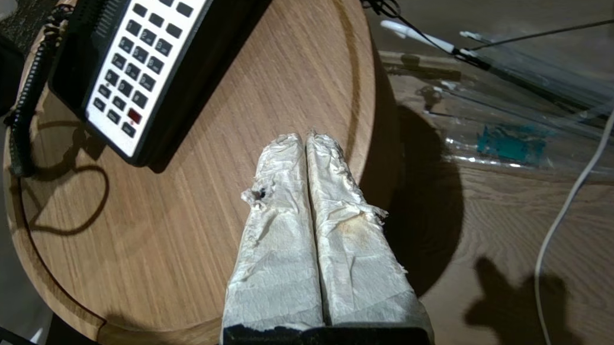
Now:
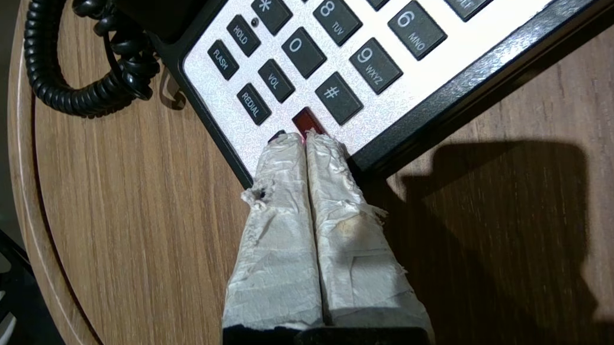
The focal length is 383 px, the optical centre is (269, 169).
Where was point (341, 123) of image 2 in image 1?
[143, 106]
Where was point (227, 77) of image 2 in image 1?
[102, 110]
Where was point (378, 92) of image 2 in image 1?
[150, 89]
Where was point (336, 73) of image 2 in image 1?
[136, 89]
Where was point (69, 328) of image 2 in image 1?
[53, 301]
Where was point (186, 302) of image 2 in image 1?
[116, 247]
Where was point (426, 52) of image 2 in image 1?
[159, 69]
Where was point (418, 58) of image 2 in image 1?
[157, 72]
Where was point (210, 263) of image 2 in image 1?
[124, 218]
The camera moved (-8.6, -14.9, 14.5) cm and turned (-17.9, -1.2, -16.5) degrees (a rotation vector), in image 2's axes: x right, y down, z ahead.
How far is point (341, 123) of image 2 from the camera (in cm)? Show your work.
In image 1: (143, 106)
Lens distortion: small
Corrected for the turn = (143, 106) rotated by (17.9, 1.2, 16.5) degrees = (181, -64)
Disparity in y = -64 - 123 = -187 px
Pixels from centre = -64 - 169 = -233 px
Depth = (focal length * move down - pixels from centre * move ahead) / disparity = (383 * (-14.9) - (-233) * 14.5) / (-187) = (-5706.7 - (-3378.5)) / (-187) = -2328.2 / (-187) = 12.5 cm
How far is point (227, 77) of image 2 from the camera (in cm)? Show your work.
In image 1: (102, 110)
Lens distortion: small
Corrected for the turn = (102, 110) rotated by (17.9, 1.2, 16.5) degrees = (136, -72)
Disparity in y = -72 - 77 = -149 px
Pixels from centre = -72 - 169 = -241 px
Depth = (focal length * move down - pixels from centre * move ahead) / disparity = (383 * (-14.9) - (-241) * 14.5) / (-149) = (-5706.7 - (-3494.5)) / (-149) = -2212.2 / (-149) = 14.8 cm
